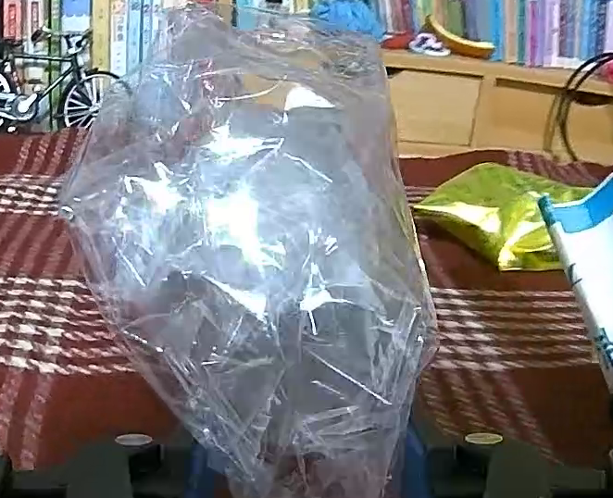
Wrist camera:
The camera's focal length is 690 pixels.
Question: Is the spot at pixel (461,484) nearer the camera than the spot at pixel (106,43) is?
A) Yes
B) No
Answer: A)

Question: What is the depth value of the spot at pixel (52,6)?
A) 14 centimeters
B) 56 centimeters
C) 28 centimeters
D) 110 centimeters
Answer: B)

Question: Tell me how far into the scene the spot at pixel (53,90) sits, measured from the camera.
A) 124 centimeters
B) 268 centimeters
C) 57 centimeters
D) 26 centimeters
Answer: C)

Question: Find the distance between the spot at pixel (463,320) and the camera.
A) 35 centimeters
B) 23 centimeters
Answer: A)

